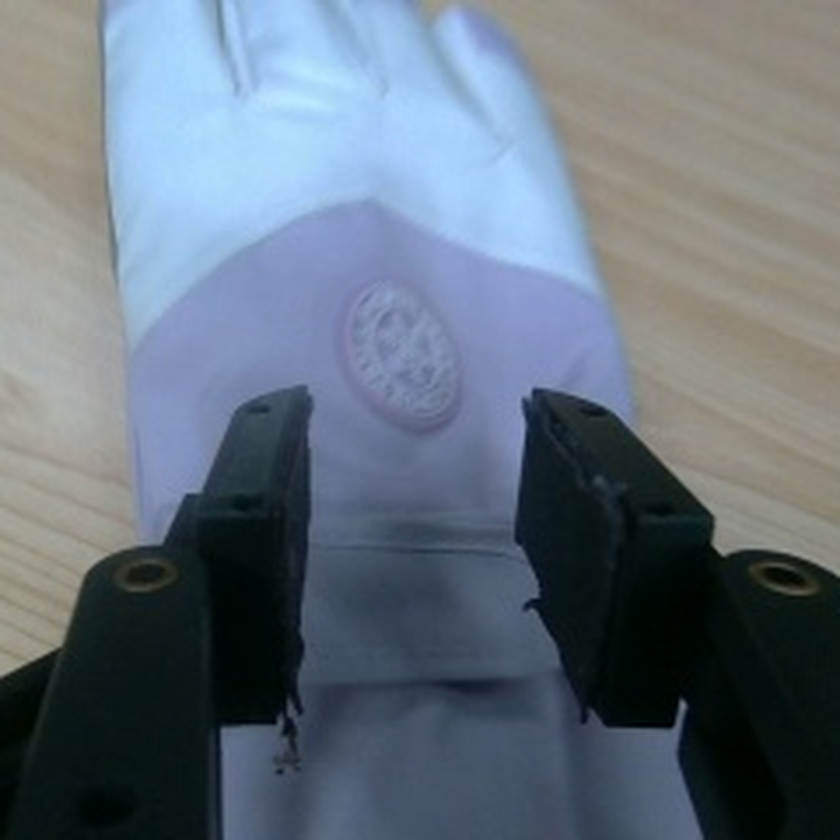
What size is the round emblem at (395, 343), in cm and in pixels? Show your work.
Actual size ≈ 2.9 cm
Endpoints: (367, 287), (435, 422)
Apparent size = √((435 - 367)² + (422 - 287)²) = 151 px
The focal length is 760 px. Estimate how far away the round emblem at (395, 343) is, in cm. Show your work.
Distance from the camera = focal length × actual size / apparent size = 760 × 2.9 / 151 = 14.6 cm
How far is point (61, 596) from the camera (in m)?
0.15
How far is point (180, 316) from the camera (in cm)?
14.4
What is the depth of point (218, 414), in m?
0.14
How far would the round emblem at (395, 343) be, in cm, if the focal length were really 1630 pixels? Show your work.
Distance from the camera = focal length × actual size / apparent size = 1630 × 2.9 / 151 = 31.3 cm
